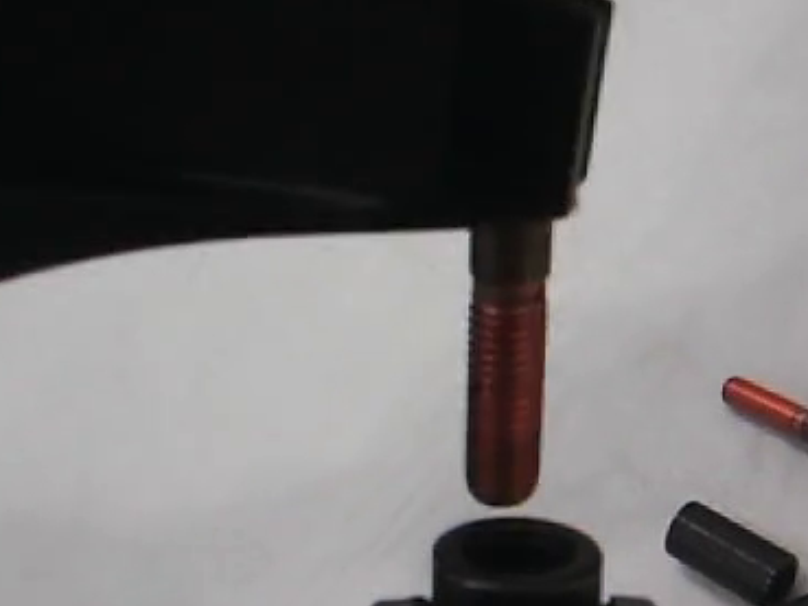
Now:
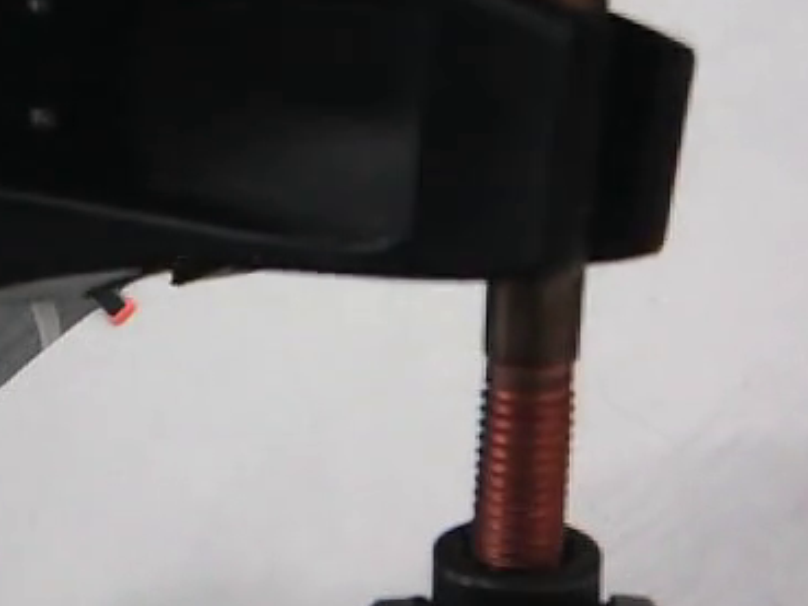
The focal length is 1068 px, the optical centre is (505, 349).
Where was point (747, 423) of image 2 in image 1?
[580, 279]
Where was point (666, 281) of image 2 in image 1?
hidden
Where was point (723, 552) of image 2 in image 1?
[567, 412]
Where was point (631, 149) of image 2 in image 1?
moved
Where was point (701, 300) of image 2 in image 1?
hidden
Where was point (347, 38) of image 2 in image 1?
moved
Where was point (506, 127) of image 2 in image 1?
moved
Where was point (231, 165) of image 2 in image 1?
moved
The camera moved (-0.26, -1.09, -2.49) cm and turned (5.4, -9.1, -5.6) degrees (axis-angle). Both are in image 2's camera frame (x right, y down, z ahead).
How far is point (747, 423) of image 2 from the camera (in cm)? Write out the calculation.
Match in image 1: (580, 279)
Lens distortion: small
With the camera's turn undone = (580, 279) rotated by (-5.4, 9.1, 5.6) degrees = (755, 396)
Parallax in y = 396 - 423 = -27 px
Pixels from centre = 396 - 349 = 47 px
Depth = (focal length * move down - pixels from centre * move ahead) / parallax = (1068 * (-1.09) - 47 * (-2.49)) / (-27) = (-1164.12 - (-117.03)) / (-27) = -1047.09 / (-27) = 38.8 cm
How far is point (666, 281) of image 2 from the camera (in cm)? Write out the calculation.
Match in image 1: hidden, so can't triangulate
Estimated depth ≈ 45.9 cm
